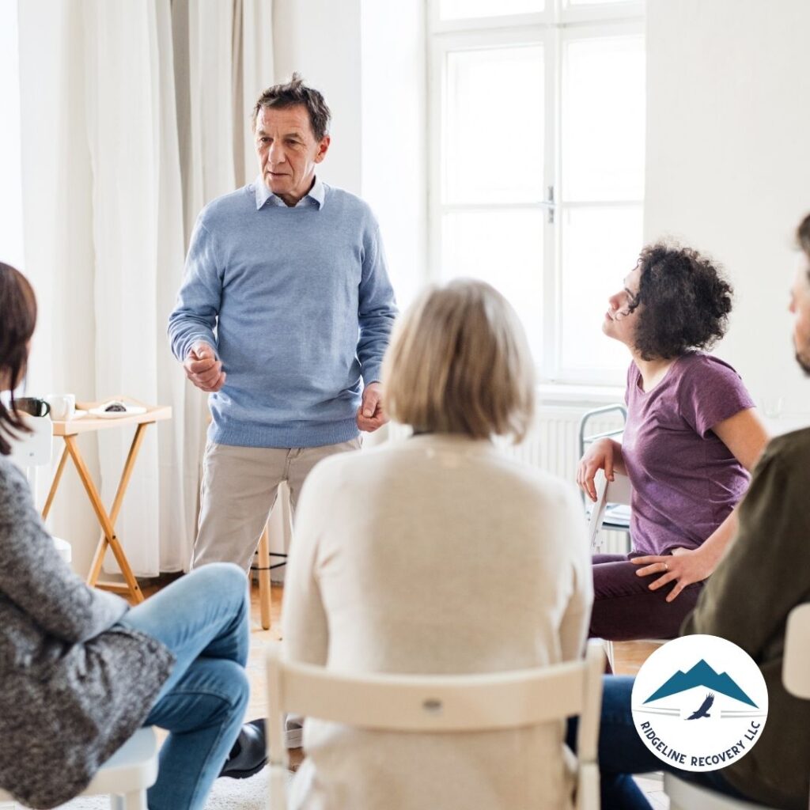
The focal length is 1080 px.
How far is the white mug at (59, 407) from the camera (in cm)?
351.0
